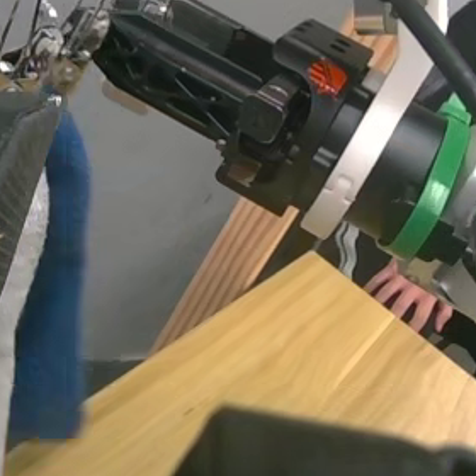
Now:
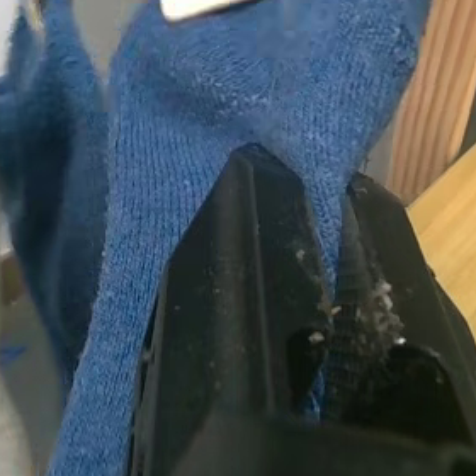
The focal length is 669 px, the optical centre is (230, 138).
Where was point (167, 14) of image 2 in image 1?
moved
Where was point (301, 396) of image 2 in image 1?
on the gripper
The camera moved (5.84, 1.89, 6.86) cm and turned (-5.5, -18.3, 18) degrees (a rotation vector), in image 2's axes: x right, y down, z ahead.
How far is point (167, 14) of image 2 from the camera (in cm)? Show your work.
Same point in image 1: it moved, so can't triangulate
Depth ≈ 11.6 cm
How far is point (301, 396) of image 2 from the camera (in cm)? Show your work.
Same point in image 1: it moves with the camera, so can't triangulate
Depth ≈ 6.3 cm
